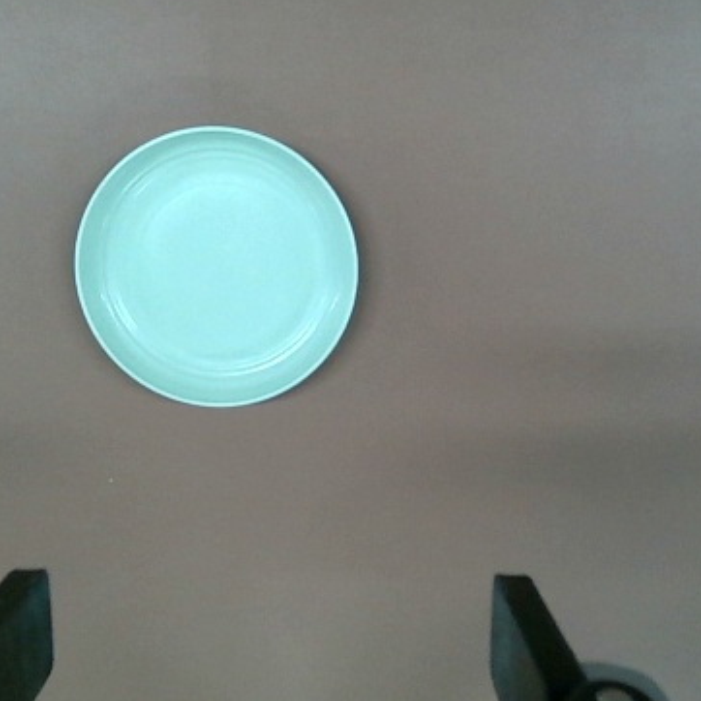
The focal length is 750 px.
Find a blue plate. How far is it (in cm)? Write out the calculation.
Pixel: (217, 248)
Edges: (76, 266), (357, 266)
Apparent span = 357 - 76 = 281 px
Actual span: about 19.8 cm
Distance from the camera = focal length * actual span / apparent span = 750 * 19.8 / 281 = 52.8 cm
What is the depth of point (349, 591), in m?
0.606
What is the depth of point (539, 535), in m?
0.596
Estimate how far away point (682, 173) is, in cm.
53.9
